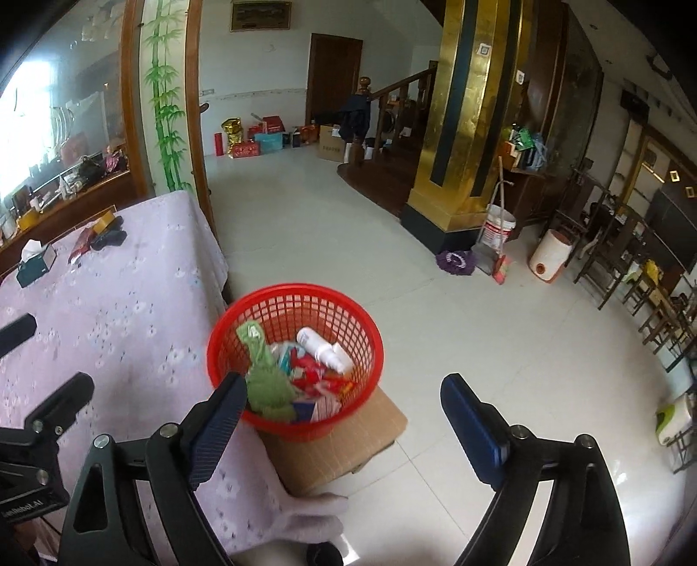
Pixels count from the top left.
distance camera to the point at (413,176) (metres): 2.35
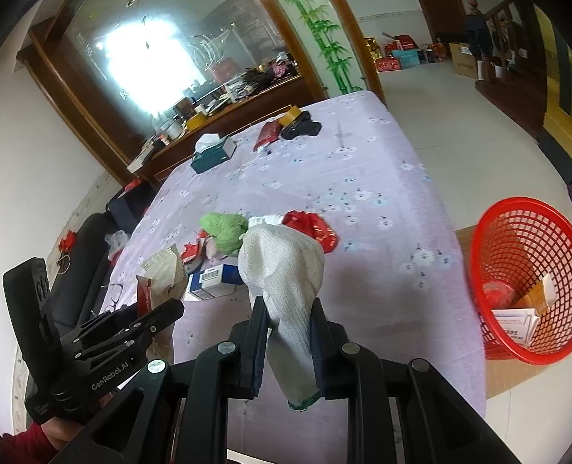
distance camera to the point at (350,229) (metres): 0.32
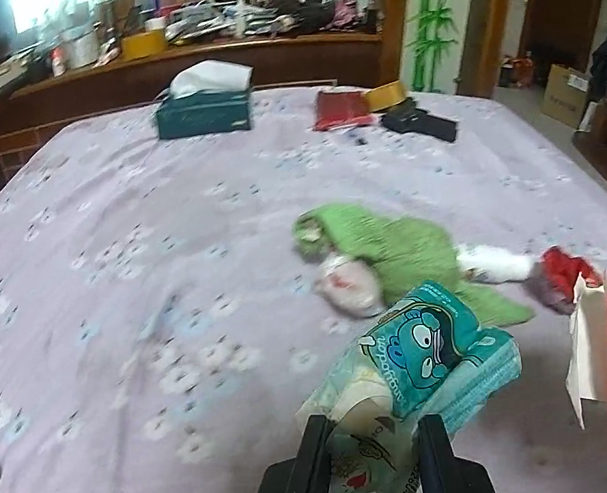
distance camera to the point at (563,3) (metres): 3.55
